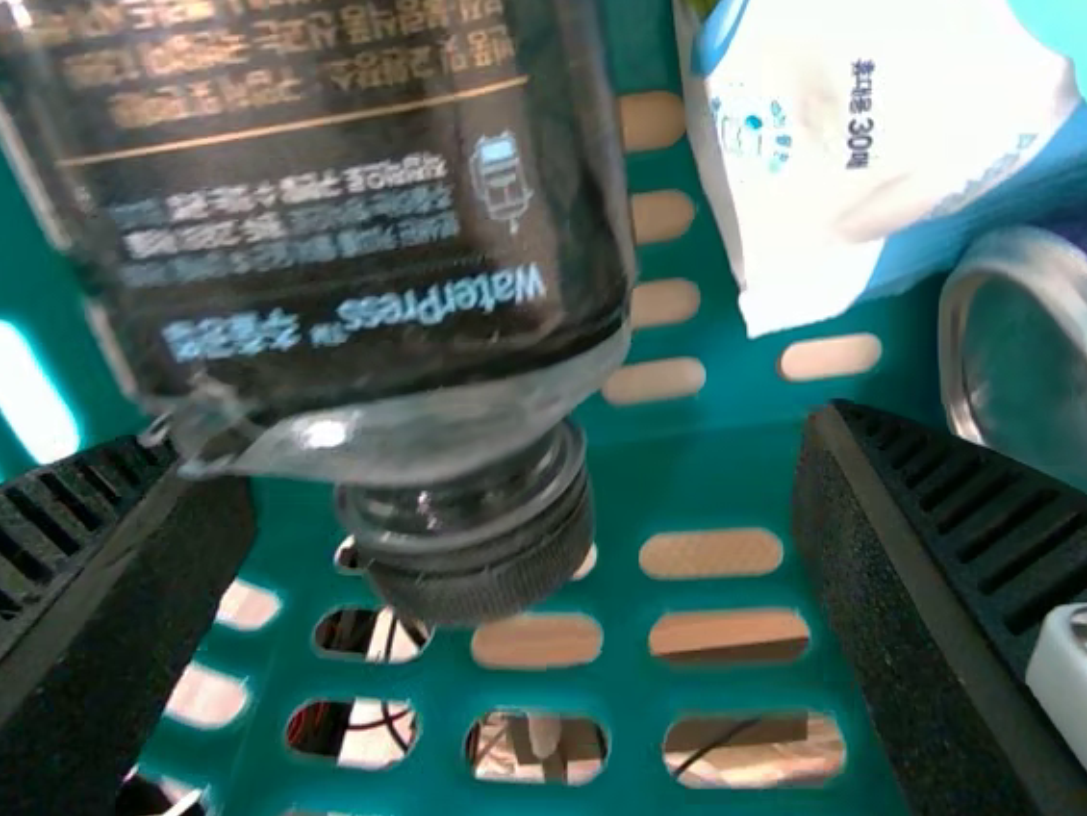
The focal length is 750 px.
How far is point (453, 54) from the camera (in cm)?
6.8
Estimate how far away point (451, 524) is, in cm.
10.4
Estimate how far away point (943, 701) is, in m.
0.070
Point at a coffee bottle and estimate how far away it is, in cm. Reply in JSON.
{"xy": [328, 181], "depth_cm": 6.9}
